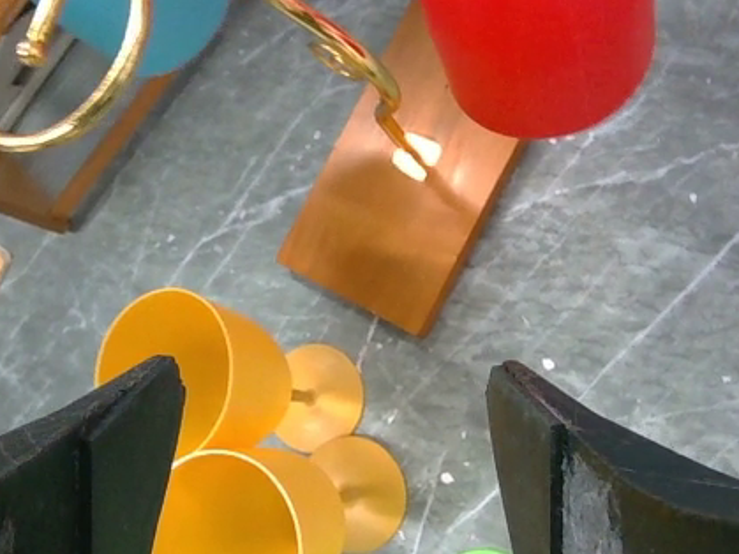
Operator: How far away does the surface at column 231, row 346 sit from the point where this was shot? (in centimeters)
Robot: 31.8 cm
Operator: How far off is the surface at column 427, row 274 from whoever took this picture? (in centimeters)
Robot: 44.3 cm
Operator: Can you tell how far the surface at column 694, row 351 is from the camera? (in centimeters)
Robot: 39.6 cm
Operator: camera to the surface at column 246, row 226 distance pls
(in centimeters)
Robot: 52.7 cm
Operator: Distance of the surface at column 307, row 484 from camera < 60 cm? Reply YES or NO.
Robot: YES
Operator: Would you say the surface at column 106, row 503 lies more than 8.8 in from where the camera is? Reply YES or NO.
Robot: NO
